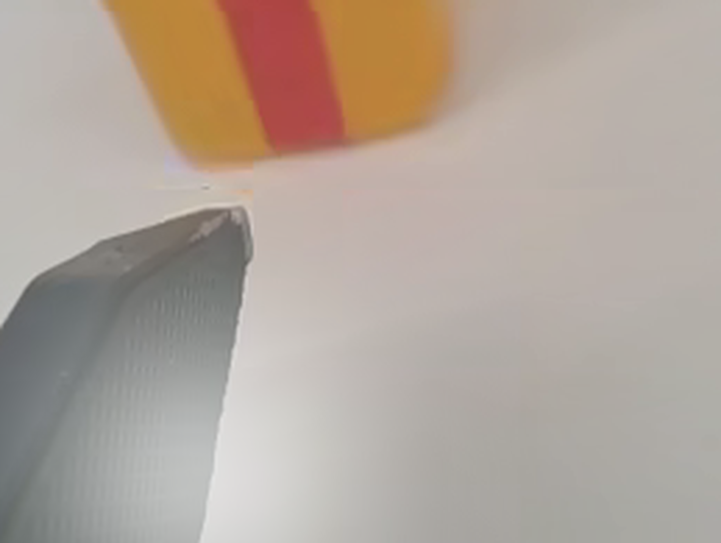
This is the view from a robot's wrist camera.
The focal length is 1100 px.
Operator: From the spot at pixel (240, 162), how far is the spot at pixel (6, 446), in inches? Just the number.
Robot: 3.8
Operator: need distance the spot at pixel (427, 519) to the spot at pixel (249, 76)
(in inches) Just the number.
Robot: 2.7
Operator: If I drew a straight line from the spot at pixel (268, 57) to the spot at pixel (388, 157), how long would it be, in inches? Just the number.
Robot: 0.8
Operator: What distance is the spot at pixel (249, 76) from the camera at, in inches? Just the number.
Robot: 5.9
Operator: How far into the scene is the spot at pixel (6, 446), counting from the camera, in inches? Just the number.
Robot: 2.7
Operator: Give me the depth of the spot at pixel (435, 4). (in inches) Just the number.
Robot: 6.0
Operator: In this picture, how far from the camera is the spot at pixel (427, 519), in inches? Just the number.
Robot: 4.2
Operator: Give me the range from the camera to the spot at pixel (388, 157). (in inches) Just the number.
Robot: 6.0
